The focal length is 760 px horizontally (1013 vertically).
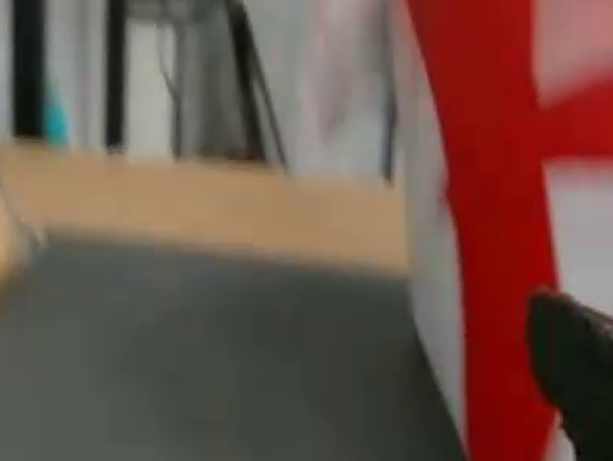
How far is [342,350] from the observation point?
18.61 inches

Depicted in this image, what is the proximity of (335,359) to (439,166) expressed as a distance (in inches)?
7.07

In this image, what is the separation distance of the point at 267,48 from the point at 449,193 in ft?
8.907

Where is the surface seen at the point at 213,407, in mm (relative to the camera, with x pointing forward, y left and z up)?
(394, 48, -71)

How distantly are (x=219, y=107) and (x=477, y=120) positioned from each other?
2649mm

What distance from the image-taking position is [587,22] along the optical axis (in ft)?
0.763

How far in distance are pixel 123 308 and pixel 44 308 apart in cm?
5.2

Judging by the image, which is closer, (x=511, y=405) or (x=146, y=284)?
(x=511, y=405)

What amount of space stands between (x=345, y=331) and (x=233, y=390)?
0.106 metres

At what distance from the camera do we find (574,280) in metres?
0.243

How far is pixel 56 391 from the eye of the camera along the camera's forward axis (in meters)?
0.385

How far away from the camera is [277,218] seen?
694 mm

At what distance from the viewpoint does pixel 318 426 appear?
1.290 feet

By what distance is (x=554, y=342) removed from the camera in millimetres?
129

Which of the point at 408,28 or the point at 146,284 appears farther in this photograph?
the point at 146,284

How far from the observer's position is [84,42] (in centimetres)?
130.5

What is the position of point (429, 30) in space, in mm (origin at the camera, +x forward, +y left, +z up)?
(285, -42, 52)

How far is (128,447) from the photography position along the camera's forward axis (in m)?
0.352

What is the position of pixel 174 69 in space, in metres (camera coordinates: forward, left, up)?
(1.975, 0.341, 0.311)

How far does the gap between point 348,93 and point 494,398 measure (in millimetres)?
102
